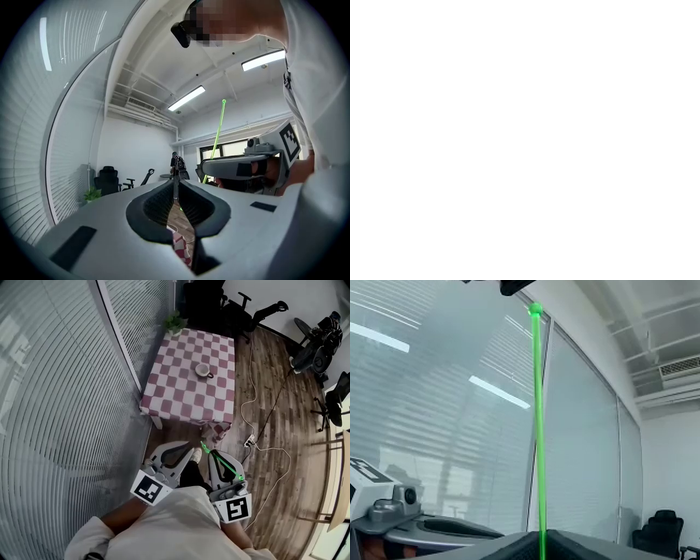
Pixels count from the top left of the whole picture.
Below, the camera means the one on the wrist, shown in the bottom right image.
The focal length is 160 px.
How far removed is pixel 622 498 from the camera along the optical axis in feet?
4.043

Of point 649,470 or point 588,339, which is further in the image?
point 649,470

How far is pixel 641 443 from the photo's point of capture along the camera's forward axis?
2.199m

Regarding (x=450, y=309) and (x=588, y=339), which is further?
(x=588, y=339)

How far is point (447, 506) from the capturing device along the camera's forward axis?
1.493 ft

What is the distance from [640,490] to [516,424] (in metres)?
2.077

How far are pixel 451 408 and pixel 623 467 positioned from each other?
1.559 m

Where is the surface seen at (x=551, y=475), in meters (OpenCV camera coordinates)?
(0.119, 0.257, 0.715)

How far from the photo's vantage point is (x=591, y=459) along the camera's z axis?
98.7 centimetres

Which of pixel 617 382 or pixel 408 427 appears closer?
pixel 408 427

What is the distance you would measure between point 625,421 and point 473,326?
1768 mm

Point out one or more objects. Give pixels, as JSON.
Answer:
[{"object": "star stick", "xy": [538, 458]}]

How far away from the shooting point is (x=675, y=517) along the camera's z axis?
4.362 ft

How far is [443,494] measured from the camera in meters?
0.464

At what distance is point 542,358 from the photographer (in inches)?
35.32

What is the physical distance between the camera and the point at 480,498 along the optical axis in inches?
20.48

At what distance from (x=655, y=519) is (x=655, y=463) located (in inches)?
32.99

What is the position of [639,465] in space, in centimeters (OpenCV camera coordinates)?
(155.8, 59.2, 183.2)
